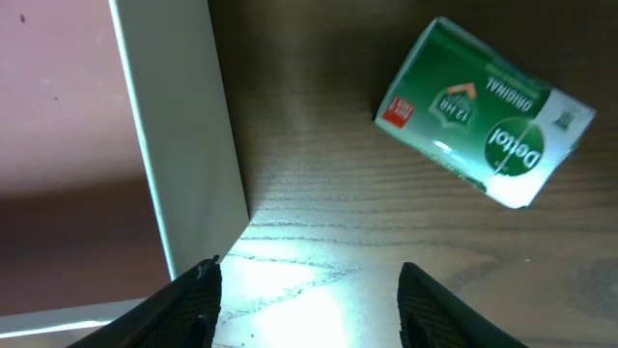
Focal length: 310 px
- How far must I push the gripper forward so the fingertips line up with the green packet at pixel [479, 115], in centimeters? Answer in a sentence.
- The approach depth from the fingertips to the green packet at pixel [479, 115] is about 7 cm.
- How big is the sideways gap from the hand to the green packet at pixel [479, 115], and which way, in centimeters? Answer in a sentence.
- The off-center distance of the green packet at pixel [479, 115] from the gripper centerline is 8 cm right.
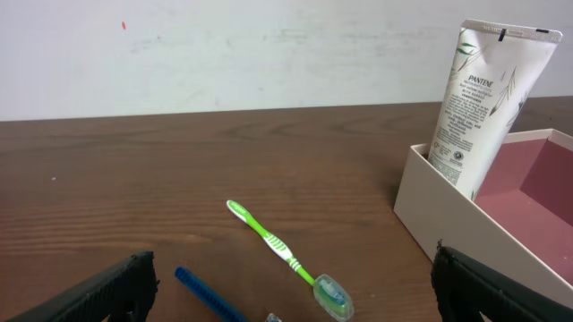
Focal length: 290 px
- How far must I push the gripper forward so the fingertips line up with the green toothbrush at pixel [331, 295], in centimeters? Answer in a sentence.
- The approach depth from the fingertips to the green toothbrush at pixel [331, 295] is about 9 cm.
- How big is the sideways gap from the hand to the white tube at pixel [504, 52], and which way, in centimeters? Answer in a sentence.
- The off-center distance of the white tube at pixel [504, 52] from the gripper centerline is 16 cm right.
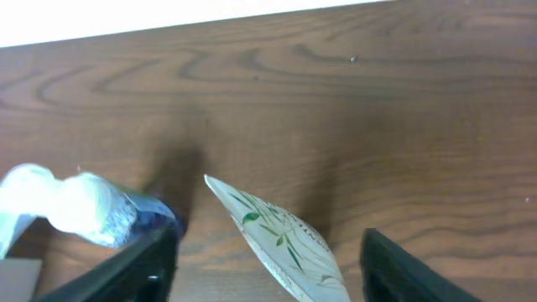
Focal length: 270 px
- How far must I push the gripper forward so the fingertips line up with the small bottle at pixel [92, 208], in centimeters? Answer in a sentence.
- The approach depth from the fingertips to the small bottle at pixel [92, 208] is about 9 cm.
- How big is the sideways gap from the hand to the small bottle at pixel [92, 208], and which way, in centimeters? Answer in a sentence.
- The off-center distance of the small bottle at pixel [92, 208] from the gripper centerline is 13 cm left.
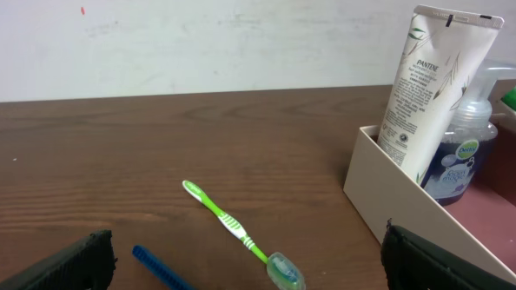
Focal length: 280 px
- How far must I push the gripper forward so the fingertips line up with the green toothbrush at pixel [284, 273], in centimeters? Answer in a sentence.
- The approach depth from the fingertips to the green toothbrush at pixel [284, 273] is about 9 cm.
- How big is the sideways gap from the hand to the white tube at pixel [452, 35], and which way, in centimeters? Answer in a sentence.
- The off-center distance of the white tube at pixel [452, 35] from the gripper centerline is 16 cm right.
